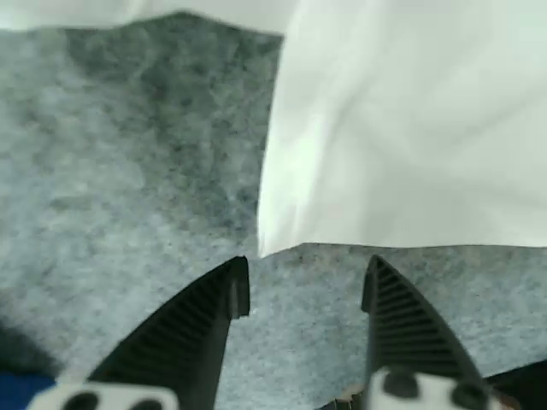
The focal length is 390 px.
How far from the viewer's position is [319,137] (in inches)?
4.16

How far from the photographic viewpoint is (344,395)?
8.10 inches

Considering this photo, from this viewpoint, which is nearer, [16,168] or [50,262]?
[16,168]

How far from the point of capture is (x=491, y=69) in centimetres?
9.9

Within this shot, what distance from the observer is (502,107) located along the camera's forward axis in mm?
107

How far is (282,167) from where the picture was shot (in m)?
0.11

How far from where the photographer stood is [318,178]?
0.12m

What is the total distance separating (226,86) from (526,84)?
0.262 feet

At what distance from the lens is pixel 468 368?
81mm

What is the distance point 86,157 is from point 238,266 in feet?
0.18

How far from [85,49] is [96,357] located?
0.13 meters

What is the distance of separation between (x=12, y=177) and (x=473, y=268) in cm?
16.2

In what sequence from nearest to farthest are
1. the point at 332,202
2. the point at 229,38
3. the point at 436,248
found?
the point at 229,38, the point at 332,202, the point at 436,248

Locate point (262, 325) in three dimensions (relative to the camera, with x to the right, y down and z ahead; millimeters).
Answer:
(-4, 50, 162)

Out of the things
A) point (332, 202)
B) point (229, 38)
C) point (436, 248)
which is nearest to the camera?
point (229, 38)

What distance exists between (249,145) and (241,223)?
0.03 metres

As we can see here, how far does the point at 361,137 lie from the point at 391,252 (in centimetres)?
5.3

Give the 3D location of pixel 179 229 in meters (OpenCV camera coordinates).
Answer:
(-0.029, 0.007, 0.121)

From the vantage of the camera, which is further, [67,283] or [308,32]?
[67,283]

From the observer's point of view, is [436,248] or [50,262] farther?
[436,248]

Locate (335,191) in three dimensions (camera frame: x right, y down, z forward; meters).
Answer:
(0.020, -0.005, 0.119)

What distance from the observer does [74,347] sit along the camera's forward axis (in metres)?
0.16

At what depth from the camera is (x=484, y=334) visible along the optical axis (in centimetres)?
19.6
